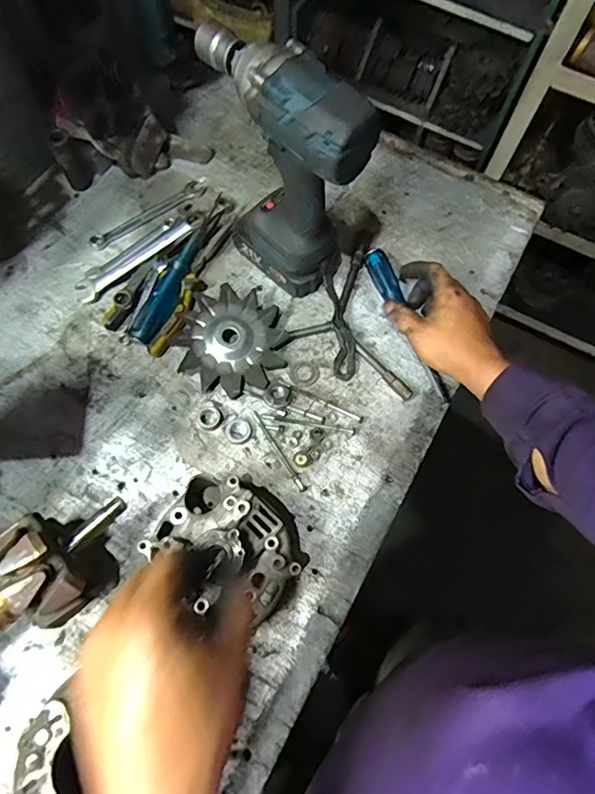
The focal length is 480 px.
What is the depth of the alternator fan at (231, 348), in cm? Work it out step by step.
Edges: (228, 284), (228, 397)
Real size across the view ≈ 12.3 cm
Size in the image = 397 - 284 = 113 px
Depth = focal length · real size / size in the image = 480 · 12.3 / 113 = 52.2 cm
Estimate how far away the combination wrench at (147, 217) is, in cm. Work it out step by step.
Edges: (92, 246), (206, 183)
Real size across the view ≈ 16.0 cm
Size in the image = √((206 - 92)² + (246 - 183)²) = 130 px
Depth = focal length · real size / size in the image = 480 · 16.0 / 130 = 59.1 cm
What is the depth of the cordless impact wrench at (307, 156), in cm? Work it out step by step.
Edges: (252, 43), (305, 297)
Real size across the view ≈ 25.6 cm
Size in the image = √((305 - 252)² + (297 - 43)²) = 259 px
Depth = focal length · real size / size in the image = 480 · 25.6 / 259 = 47.4 cm
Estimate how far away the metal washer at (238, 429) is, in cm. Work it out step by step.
Edges: (224, 431), (252, 431)
Real size across the view ≈ 3.0 cm
Size in the image = 252 - 224 = 28 px
Depth = focal length · real size / size in the image = 480 · 3.0 / 28 = 51.4 cm
